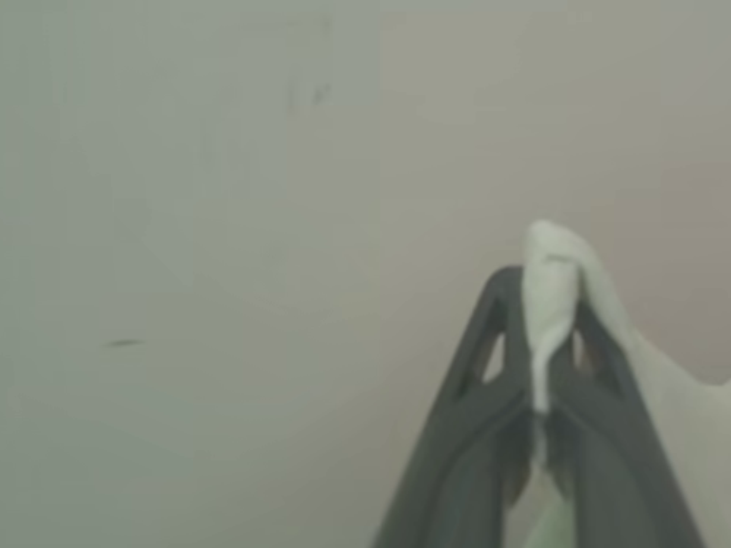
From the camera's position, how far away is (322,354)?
1.279 feet

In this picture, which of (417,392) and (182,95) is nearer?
(182,95)

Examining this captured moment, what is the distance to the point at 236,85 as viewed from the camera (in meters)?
0.344

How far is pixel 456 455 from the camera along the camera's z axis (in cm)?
7.1

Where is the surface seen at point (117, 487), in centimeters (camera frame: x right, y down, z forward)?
(-12.2, 10.9, 41.4)

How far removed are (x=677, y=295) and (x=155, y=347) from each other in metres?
0.275

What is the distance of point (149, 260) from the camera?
37.2cm

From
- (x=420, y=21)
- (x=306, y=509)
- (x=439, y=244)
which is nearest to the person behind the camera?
(x=420, y=21)

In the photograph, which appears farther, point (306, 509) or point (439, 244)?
point (306, 509)

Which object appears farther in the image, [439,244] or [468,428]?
[439,244]

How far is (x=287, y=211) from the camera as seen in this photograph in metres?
0.364

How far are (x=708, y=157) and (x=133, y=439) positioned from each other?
0.333 m

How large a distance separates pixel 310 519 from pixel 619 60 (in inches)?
11.85

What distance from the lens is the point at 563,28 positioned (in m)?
0.332

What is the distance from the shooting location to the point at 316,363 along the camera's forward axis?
39.1 cm

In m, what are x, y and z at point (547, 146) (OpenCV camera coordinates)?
(0.091, -0.065, 0.352)

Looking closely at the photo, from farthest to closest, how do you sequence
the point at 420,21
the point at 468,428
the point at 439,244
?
the point at 439,244 > the point at 420,21 > the point at 468,428

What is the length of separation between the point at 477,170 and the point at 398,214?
0.045m

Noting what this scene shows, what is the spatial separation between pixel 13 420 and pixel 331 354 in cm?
15.2

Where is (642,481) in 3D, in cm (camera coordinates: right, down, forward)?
(2.6, 2.0, 6.4)

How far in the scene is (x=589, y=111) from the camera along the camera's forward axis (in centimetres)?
34.6

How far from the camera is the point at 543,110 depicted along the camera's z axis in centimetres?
34.6

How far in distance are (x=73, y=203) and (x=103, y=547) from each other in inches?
7.35
